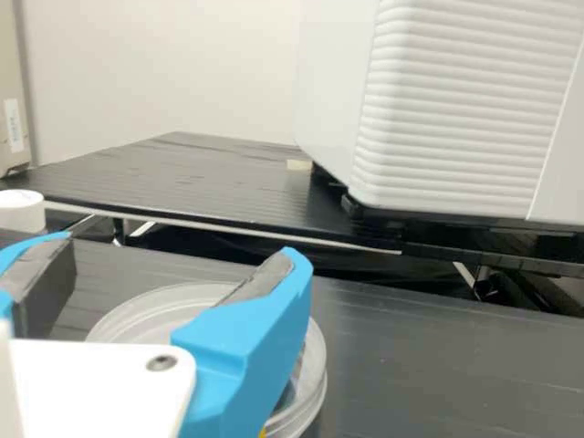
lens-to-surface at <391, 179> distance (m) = 0.28
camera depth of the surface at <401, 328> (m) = 0.22
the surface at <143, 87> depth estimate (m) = 0.88
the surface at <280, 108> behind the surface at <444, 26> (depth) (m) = 0.62
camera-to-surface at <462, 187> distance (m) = 0.29
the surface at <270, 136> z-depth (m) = 0.89
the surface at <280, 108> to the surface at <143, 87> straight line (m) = 0.30
